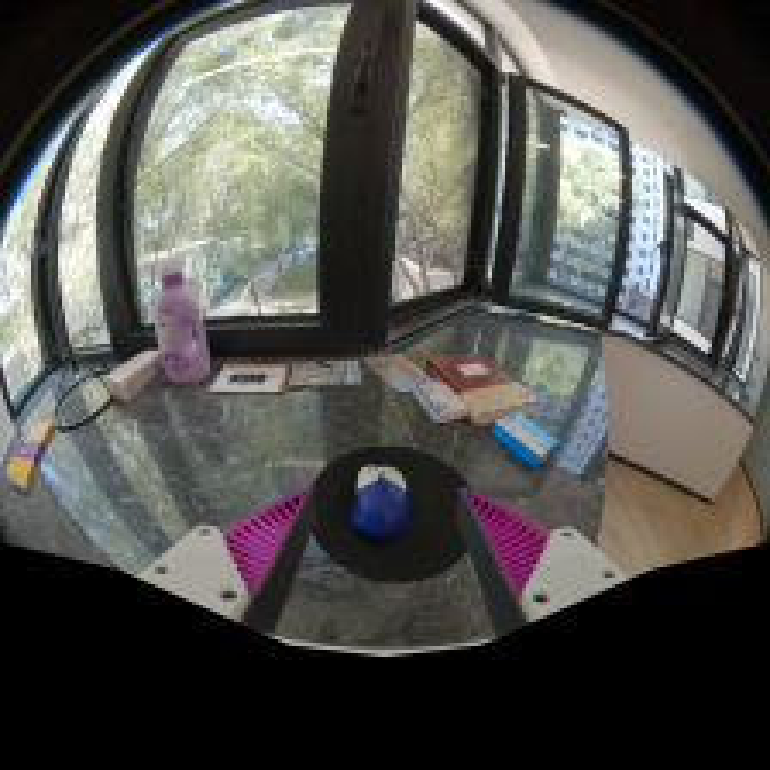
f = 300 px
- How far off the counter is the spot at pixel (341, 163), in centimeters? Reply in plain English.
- Its height is 43.1 cm.
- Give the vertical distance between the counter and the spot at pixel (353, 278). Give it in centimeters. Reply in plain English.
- Its height is 19.0 cm.
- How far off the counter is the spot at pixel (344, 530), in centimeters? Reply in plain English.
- It's 0.0 cm up.
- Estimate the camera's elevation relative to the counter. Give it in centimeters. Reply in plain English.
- It's 32.1 cm up.
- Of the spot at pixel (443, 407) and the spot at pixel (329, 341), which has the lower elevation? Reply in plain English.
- The spot at pixel (443, 407) is lower.
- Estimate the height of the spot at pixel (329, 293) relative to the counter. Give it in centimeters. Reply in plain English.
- Its height is 15.7 cm.
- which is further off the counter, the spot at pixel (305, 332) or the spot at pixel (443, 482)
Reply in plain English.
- It's the spot at pixel (305, 332).
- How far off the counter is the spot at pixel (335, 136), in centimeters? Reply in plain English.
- It's 48.9 cm up.
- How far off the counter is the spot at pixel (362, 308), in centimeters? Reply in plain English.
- It's 12.1 cm up.
